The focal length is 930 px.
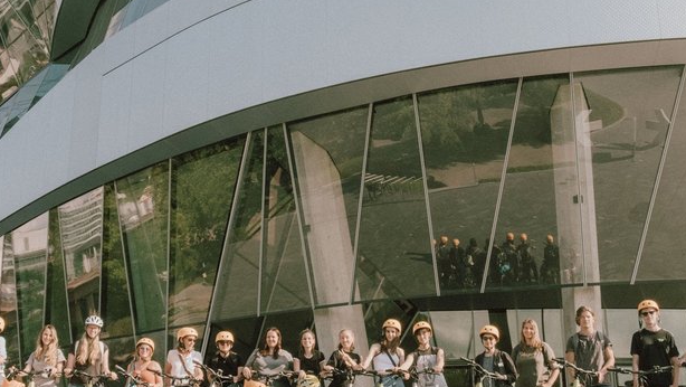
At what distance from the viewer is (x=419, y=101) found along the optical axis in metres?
15.1

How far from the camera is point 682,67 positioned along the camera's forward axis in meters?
14.2

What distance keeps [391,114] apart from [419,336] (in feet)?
16.6

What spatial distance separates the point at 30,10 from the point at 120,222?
930 cm

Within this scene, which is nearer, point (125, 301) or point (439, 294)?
point (439, 294)

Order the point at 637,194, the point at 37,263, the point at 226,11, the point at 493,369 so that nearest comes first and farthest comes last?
the point at 493,369, the point at 637,194, the point at 226,11, the point at 37,263

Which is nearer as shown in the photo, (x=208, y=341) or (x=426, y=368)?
(x=426, y=368)

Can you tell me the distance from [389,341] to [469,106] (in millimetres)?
4795

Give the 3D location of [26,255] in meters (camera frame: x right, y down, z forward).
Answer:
(-7.70, 1.52, 22.30)

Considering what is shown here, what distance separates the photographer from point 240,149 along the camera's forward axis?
55.3ft

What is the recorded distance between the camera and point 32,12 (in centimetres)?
2532

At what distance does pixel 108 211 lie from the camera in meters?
19.6

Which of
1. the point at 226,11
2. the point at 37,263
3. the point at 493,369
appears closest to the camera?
the point at 493,369

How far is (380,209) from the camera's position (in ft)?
49.7

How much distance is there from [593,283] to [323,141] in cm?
492

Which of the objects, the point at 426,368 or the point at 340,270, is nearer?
the point at 426,368

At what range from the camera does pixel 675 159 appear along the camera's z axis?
14.0 metres

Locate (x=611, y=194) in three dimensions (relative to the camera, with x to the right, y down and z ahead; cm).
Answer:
(397, 0, 1415)

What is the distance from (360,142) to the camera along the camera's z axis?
610 inches

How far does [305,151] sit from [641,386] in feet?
23.7

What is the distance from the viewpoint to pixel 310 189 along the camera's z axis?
15.9 metres

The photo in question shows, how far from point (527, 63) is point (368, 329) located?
5081mm

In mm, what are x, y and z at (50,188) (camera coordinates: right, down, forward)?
(-6499, -107, 20407)
